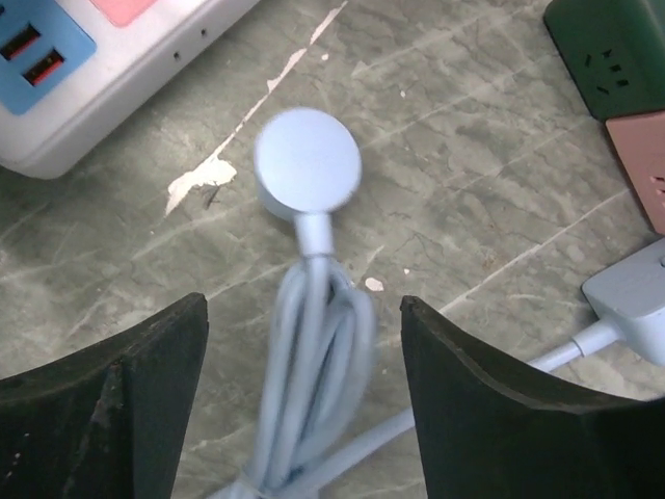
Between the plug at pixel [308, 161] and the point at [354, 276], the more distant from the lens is the point at [354, 276].
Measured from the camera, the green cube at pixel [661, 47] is 15.7 centimetres away.
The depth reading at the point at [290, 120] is 14.8 centimetres.
